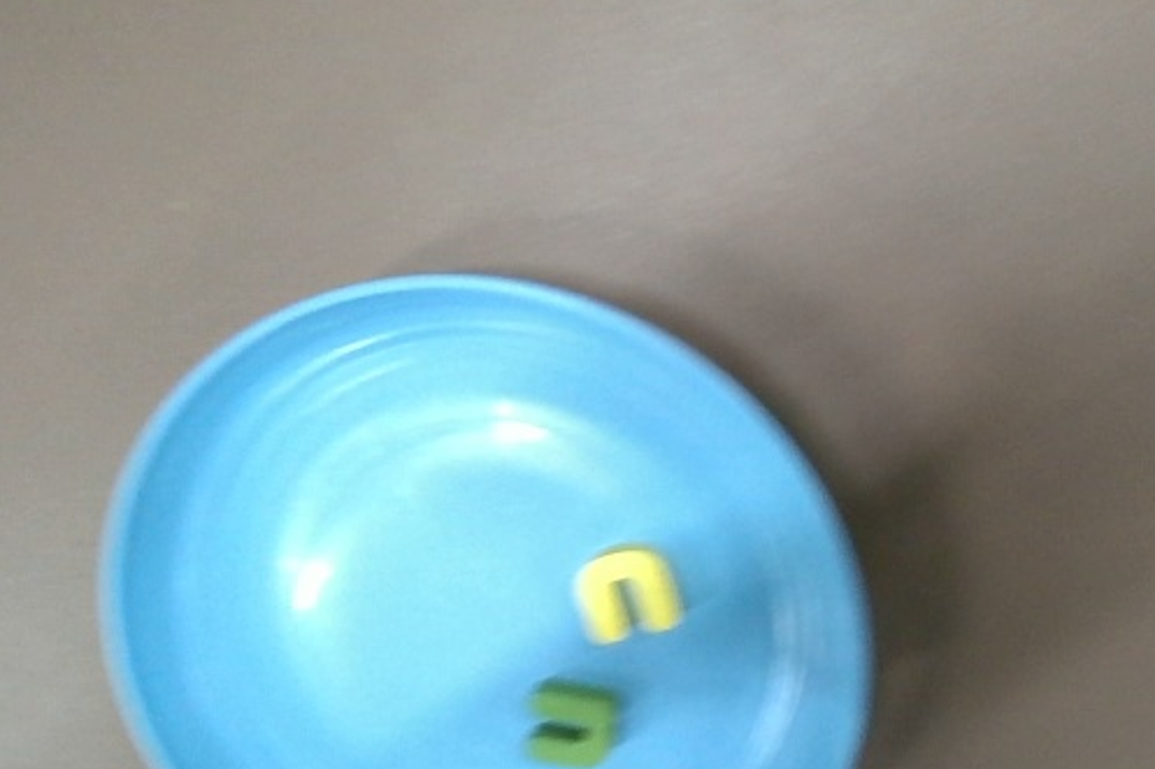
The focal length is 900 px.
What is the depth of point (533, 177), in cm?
21.7
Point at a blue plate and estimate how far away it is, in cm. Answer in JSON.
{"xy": [363, 509], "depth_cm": 24.2}
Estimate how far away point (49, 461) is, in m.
0.248
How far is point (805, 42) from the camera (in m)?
0.204
